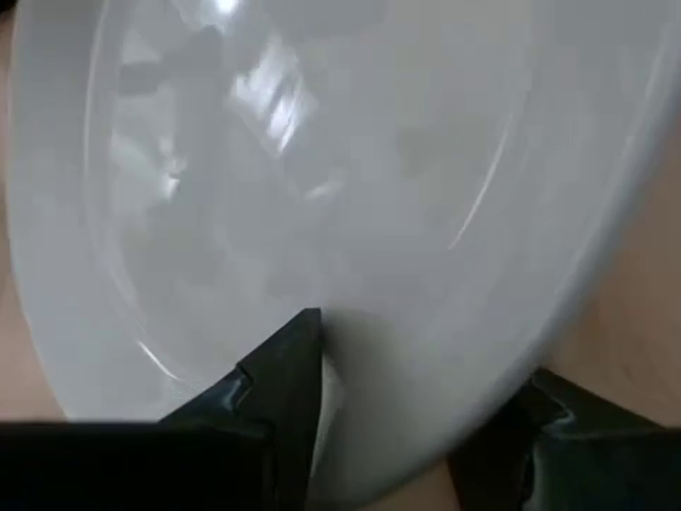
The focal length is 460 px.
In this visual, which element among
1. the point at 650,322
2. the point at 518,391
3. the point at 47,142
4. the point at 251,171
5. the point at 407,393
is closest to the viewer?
the point at 518,391

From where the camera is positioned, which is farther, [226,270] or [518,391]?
[226,270]

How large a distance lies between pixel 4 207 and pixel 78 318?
0.509ft

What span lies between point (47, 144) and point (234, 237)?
0.364 feet

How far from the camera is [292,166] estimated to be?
6.09 inches

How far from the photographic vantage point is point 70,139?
0.201 meters

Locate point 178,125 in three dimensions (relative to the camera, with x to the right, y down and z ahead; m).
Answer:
(-0.068, -0.054, 0.187)

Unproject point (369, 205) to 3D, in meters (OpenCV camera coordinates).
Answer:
(0.008, -0.015, 0.135)

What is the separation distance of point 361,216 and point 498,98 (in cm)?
4.8

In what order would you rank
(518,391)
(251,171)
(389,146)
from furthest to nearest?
(251,171) → (389,146) → (518,391)

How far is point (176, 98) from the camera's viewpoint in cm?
19.0

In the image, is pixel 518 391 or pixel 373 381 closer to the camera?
pixel 518 391

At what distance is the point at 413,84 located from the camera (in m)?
0.135

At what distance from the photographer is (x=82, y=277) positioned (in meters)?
0.181

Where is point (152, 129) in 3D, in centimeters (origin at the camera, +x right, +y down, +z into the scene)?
(-8.1, -5.4, 19.2)

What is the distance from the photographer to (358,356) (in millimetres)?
110

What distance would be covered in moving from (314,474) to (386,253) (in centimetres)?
5.8

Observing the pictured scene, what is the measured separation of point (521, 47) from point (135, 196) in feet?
0.502

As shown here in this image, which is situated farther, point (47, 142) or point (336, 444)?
point (47, 142)

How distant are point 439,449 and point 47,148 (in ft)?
0.672

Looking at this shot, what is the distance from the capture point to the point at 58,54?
7.70 inches

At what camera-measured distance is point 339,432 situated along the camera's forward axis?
3.85 inches

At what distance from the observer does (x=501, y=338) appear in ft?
0.267
